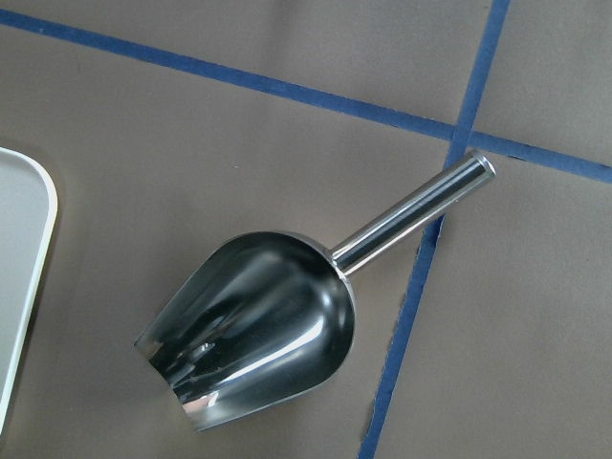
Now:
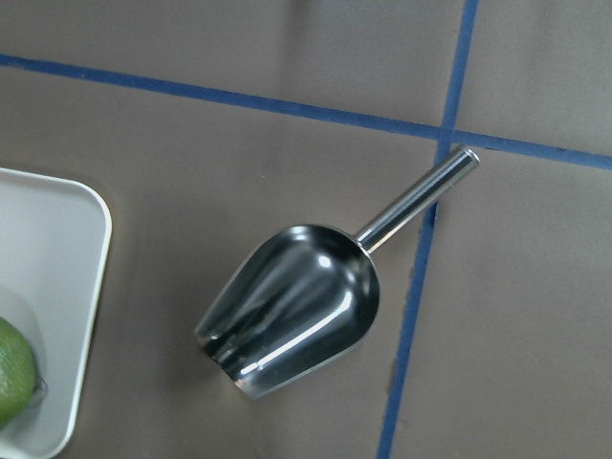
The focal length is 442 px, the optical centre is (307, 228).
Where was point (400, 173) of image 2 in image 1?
[400, 177]
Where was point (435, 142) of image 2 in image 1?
[447, 143]
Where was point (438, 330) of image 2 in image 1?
[428, 371]
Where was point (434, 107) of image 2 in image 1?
[451, 100]
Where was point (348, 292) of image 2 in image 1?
[322, 316]
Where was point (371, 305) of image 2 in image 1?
[344, 338]
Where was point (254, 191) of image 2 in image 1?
[225, 183]
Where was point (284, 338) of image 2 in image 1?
[240, 363]
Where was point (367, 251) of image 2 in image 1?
[344, 273]
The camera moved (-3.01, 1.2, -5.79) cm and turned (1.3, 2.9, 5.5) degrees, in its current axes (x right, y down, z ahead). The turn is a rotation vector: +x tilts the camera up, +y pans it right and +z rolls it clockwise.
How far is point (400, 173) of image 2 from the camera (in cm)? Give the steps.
In image 1: (400, 177)
Lens distortion: small
With the camera's turn undone = (400, 177) rotated by (-1.3, -2.9, -5.5) degrees = (372, 180)
Shift in x = 372 - 400 = -28 px
Pixels from centre = 372 - 307 = 65 px
Depth = (focal length * move right - pixels from centre * move ahead) / shift = (442 * (-3.01) - 65 * (-5.79)) / (-28) = (-1330.42 - (-376.35)) / (-28) = -954.07 / (-28) = 34.1 cm
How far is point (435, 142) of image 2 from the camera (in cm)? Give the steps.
In image 1: (447, 143)
Lens distortion: small
With the camera's turn undone = (447, 143) rotated by (-1.3, -2.9, -5.5) degrees = (414, 143)
Shift in x = 414 - 435 = -21 px
Pixels from centre = 414 - 307 = 107 px
Depth = (focal length * move right - pixels from centre * move ahead) / shift = (442 * (-3.01) - 107 * (-5.79)) / (-21) = (-1330.42 - (-619.53)) / (-21) = -710.89 / (-21) = 33.9 cm
